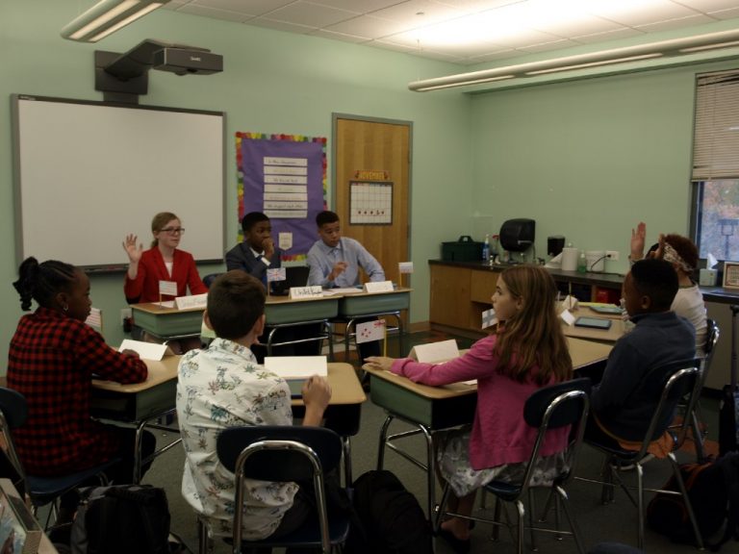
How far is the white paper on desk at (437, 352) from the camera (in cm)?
277.9
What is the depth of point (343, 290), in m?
4.777
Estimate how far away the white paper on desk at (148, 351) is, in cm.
287.3
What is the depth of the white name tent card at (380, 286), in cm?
487.5
